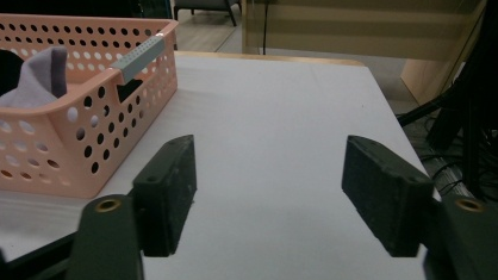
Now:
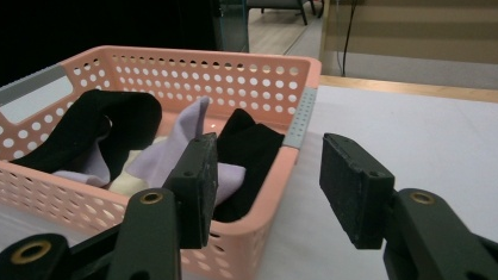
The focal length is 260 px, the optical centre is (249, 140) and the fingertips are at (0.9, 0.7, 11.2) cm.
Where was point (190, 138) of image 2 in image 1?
[44, 83]
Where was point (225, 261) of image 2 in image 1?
[55, 162]
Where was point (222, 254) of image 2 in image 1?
[47, 153]
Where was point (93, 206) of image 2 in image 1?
out of view
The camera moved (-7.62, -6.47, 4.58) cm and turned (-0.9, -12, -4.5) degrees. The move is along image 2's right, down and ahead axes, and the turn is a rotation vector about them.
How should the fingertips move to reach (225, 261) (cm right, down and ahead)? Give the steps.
Match in image 1: (55, 162)
Lens distortion: small
Corrected for the turn = (55, 162) rotated by (0.9, 12, 4.5) degrees = (129, 144)
Disparity in y = 144 - 261 = -117 px
Pixels from centre = 144 - 140 = 4 px
Depth = (focal length · move down - pixels from centre · move ahead) / disparity = (260 · (-6.47) - 4 · 4.58) / (-117) = (-1682.2 - 18.32) / (-117) = -1700.52 / (-117) = 14.5 cm
Right of the camera = (x - centre x) · depth / focal length = (225 - 249) · 14.5 / 260 = -1.3 cm
Down from the camera = (y - centre y) · depth / focal length = (261 - 140) · 14.5 / 260 = 6.7 cm
Offset = (right, down, depth) - fingertips = (-1.3, 6.7, 14.5) - (0.9, 0.7, 11.2) = (-2.2, 6.0, 3.3) cm
Between the fingers? no
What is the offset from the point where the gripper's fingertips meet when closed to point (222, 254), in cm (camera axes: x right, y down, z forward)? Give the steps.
Match in image 1: (47, 153)
Lens distortion: small
Corrected for the turn = (47, 153) rotated by (0.9, 12, 4.5) degrees = (123, 136)
Disparity in y = 136 - 254 = -118 px
Pixels from centre = 136 - 140 = -4 px
Depth = (focal length · move down - pixels from centre · move ahead) / disparity = (260 · (-6.47) - (-4) · 4.58) / (-118) = (-1682.2 - (-18.32)) / (-118) = -1663.88 / (-118) = 14.1 cm
Right of the camera = (x - centre x) · depth / focal length = (222 - 249) · 14.1 / 260 = -1.5 cm
Down from the camera = (y - centre y) · depth / focal length = (254 - 140) · 14.1 / 260 = 6.2 cm
Offset = (right, down, depth) - fingertips = (-1.5, 6.2, 14.1) - (0.9, 0.7, 11.2) = (-2.4, 5.5, 2.9) cm
Between the fingers? no
